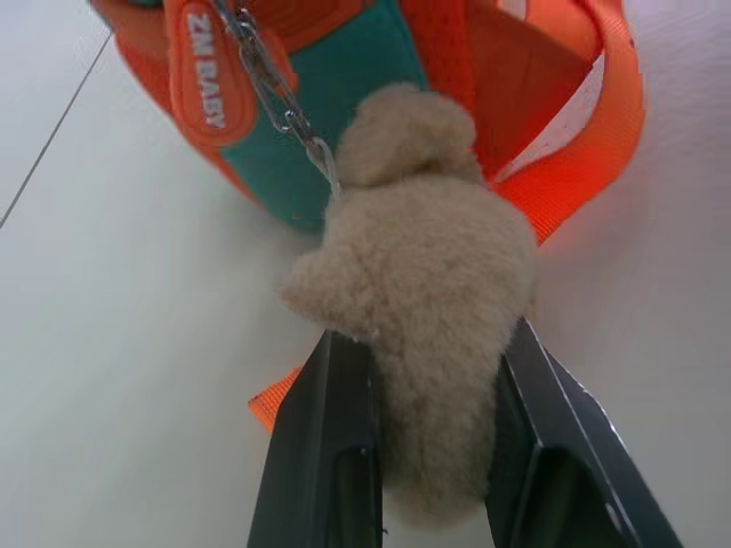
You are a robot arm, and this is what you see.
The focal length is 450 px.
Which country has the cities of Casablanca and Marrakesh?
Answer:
Morocco
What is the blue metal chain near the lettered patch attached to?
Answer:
The chain is silver, not blue; it's attached to the plush toy.
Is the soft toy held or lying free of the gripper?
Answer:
Held between the gripper's jaws
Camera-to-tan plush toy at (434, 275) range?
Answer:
About 6.9 cm.
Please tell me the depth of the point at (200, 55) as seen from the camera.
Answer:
Approximately 9.2 cm.
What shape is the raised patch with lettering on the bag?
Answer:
It is an elongated shape with rounded ends.
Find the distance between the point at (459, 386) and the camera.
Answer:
6.4 cm or so.
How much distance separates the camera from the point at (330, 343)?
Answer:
Looks like 6.5 cm.
